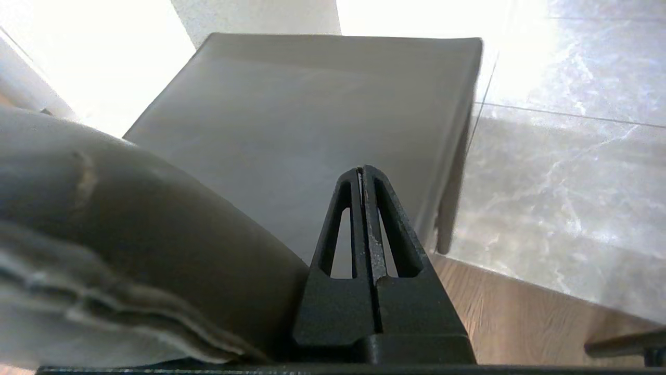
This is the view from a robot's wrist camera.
Which is the far one, the spot at 634,33 or the spot at 503,213?
Answer: the spot at 634,33
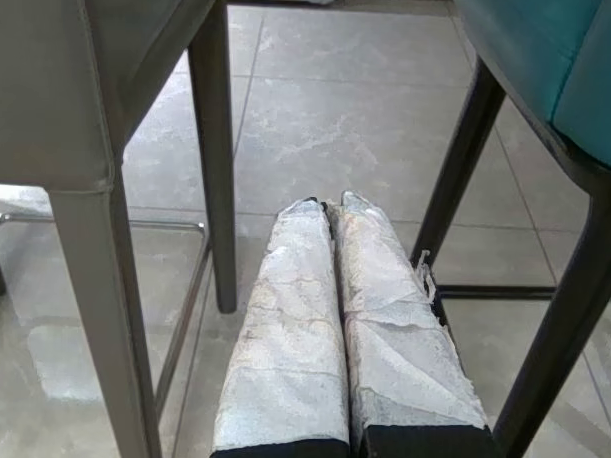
Which is the far one, the spot at 159,200 or the spot at 572,276?
Answer: the spot at 159,200
